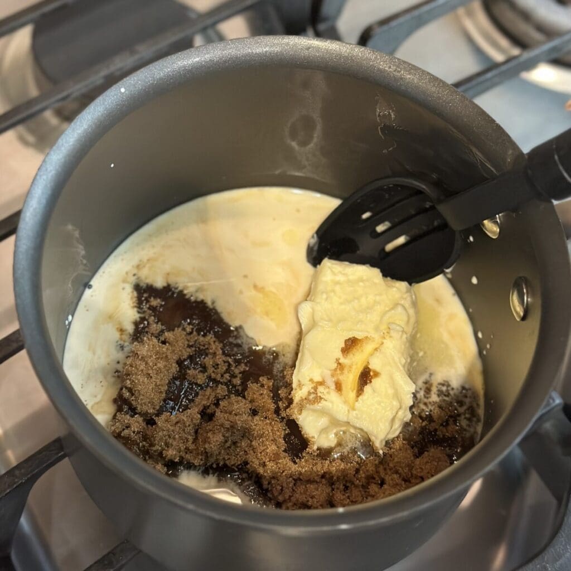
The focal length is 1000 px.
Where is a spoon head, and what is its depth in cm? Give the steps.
Location: (389, 231)
Endpoints: (317, 230), (459, 233)
Size in pixels = √((459 - 317)² + (233 - 230)²) = 142 px
True size ≈ 5.8 cm
Depth = focal length · true size / size in pixels = 1000 · 5.8 / 142 = 40.8 cm
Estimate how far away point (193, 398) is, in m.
0.40
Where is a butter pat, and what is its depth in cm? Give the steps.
Location: (354, 357)
Endpoints: (347, 444), (359, 264)
Size in pixels = √((359 - 347)² + (444 - 264)²) = 180 px
True size ≈ 7.1 cm
Depth = focal length · true size / size in pixels = 1000 · 7.1 / 180 = 39.4 cm
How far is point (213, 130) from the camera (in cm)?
39.8
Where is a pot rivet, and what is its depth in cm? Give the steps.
Location: (519, 298)
Endpoints: (519, 320), (520, 276)
Size in pixels = √((520 - 519)² + (320 - 276)²) = 44 px
True size ≈ 1.6 cm
Depth = focal length · true size / size in pixels = 1000 · 1.6 / 44 = 36.4 cm
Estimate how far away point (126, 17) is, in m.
0.45
